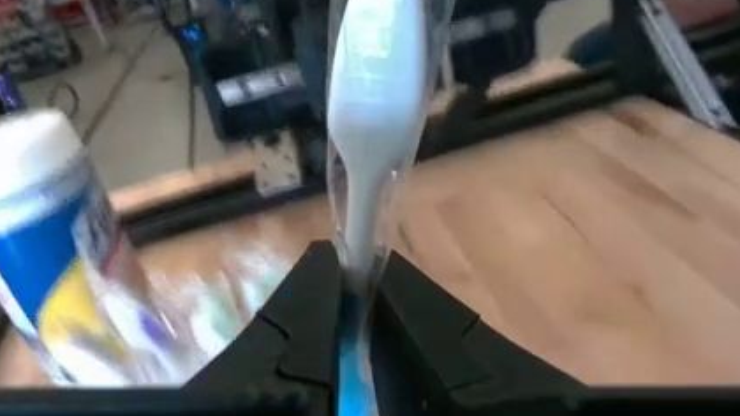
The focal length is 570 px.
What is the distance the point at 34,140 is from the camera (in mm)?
350

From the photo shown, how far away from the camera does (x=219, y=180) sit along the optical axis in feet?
2.22

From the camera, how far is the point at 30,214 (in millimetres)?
348

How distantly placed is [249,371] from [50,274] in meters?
0.37

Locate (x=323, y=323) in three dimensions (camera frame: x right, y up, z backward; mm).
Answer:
(-6, -15, -74)

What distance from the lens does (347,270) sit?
95 mm

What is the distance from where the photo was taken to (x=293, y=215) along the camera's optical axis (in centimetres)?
61.5

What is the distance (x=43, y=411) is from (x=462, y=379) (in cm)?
4.2

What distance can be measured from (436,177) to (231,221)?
0.23 m

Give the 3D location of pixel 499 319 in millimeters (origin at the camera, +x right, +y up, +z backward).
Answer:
(92, -80, -435)

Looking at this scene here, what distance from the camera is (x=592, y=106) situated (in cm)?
66.0

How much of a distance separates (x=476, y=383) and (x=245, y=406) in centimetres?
3.3

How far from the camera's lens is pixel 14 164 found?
1.109 feet

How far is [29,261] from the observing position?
0.36m

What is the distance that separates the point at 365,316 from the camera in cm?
9.4

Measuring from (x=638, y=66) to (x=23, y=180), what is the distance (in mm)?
586

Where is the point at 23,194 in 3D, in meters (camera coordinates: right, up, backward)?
(-0.224, 0.008, -0.342)
